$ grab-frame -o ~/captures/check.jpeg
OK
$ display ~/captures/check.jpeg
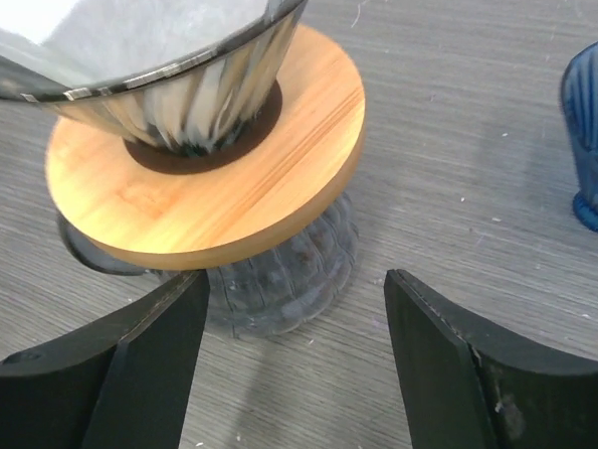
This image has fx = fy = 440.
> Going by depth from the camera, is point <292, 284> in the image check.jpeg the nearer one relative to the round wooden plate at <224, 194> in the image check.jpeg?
no
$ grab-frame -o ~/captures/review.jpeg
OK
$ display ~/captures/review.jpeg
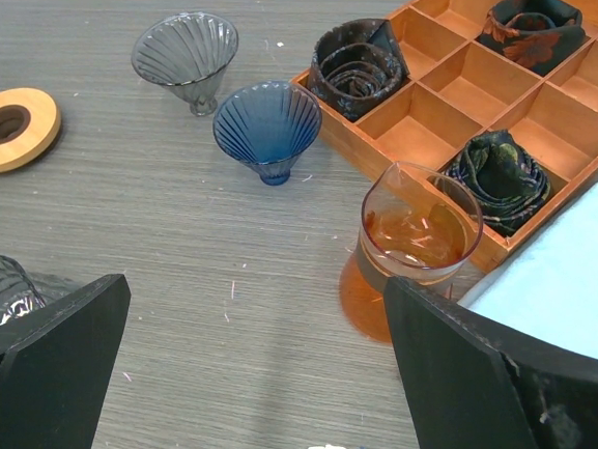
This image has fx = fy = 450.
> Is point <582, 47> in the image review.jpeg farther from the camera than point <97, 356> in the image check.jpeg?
yes
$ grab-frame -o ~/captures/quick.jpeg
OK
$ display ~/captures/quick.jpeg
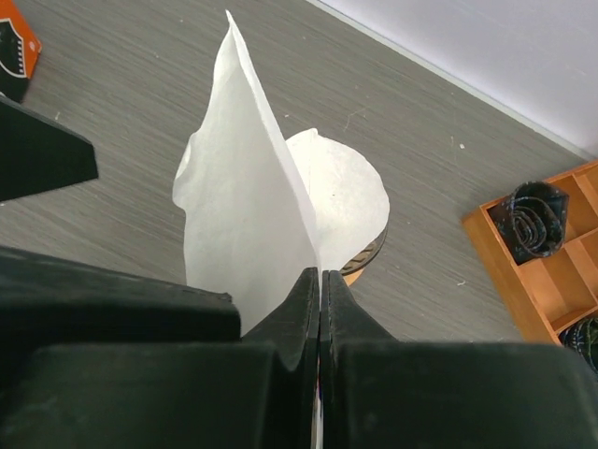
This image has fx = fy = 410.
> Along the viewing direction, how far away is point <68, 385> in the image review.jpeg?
10.0 centimeters
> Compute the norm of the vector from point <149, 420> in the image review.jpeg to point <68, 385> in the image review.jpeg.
27.6 centimeters
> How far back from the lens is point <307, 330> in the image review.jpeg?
37.5 centimeters
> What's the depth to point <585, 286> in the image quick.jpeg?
47.8 centimeters
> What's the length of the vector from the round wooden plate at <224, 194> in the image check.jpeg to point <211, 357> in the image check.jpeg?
11.5 centimeters
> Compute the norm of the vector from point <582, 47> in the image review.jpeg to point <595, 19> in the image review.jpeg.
10.2 centimeters
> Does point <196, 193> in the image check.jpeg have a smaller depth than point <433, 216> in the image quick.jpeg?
yes
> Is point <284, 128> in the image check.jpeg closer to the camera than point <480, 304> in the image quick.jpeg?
yes
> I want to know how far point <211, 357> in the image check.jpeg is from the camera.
22.2 centimeters
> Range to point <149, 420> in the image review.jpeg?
34.2 centimeters
